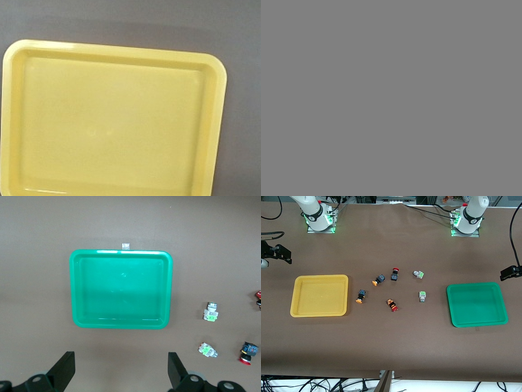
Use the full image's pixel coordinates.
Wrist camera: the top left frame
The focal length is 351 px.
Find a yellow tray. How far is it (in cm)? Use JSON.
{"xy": [6, 123], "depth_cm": 53.7}
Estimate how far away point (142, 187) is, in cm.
57.8
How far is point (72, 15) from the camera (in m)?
0.53
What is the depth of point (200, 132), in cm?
55.6
